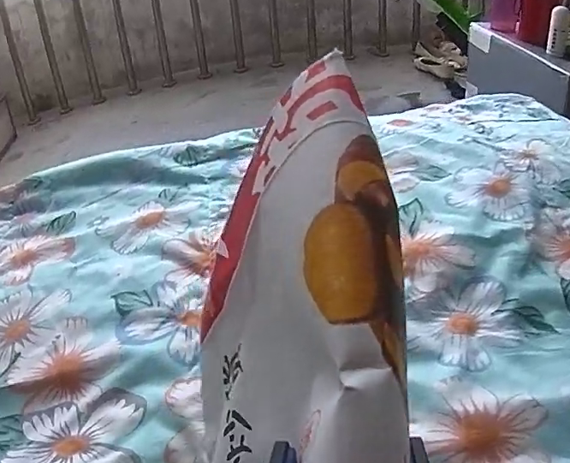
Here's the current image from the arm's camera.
The snack bag at (314, 305) is at a depth of 102 millimeters.
The range from the camera to point (42, 447) is 217 millimeters.
Seen from the camera, point (307, 416) lies at a depth of 95 millimeters.
Of point (250, 77) and the floral quilt at (511, 236), the one farther from the camera is point (250, 77).
Between point (164, 250) and point (213, 122), the one lying at greater depth is point (213, 122).
The straight-line distance between the floral quilt at (511, 236) and the snack bag at (314, 305) is 237 millimeters.
The depth of point (114, 30) is 1926 millimeters.
